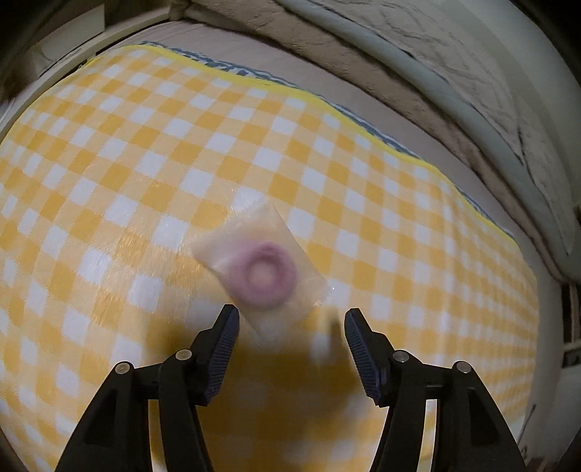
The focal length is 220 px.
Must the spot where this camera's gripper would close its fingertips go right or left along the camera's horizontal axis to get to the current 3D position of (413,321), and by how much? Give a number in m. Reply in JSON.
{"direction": "right", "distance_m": 0.078}

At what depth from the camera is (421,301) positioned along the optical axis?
0.133 meters

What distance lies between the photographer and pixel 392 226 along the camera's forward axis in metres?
0.145

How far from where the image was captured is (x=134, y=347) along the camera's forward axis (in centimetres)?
7.8

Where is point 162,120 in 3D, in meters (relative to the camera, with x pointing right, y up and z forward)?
(-0.081, 0.086, 0.117)

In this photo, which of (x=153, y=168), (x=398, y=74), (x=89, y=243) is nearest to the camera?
(x=89, y=243)

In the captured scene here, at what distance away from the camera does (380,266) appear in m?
0.130

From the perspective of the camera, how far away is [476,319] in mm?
138

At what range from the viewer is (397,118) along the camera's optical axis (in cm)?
24.5

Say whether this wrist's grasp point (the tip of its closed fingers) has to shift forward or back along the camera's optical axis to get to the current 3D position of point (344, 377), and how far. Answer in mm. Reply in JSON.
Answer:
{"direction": "back", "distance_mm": 26}

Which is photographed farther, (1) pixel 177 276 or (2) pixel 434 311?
(2) pixel 434 311

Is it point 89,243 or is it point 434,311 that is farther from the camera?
point 434,311

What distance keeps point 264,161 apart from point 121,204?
0.084m

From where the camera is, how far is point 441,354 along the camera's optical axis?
0.125m

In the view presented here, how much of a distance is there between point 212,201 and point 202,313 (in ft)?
0.181

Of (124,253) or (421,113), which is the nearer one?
(124,253)

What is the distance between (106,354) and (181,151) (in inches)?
4.44

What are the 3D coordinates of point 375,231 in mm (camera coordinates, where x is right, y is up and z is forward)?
(54, 14, 138)

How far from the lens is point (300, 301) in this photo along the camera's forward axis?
0.110 m

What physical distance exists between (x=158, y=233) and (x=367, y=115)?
0.256 m

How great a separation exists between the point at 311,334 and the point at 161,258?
7.9 centimetres

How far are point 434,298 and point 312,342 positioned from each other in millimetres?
96

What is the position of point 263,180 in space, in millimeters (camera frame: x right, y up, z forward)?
(-14, 40, 125)

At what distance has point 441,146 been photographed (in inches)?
10.27

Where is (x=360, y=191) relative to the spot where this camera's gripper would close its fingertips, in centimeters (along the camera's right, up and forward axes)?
(4.8, 7.6, 1.5)

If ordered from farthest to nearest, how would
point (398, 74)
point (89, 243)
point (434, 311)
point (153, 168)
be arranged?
point (398, 74), point (434, 311), point (153, 168), point (89, 243)

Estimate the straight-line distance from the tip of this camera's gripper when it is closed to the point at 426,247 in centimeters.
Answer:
11.1
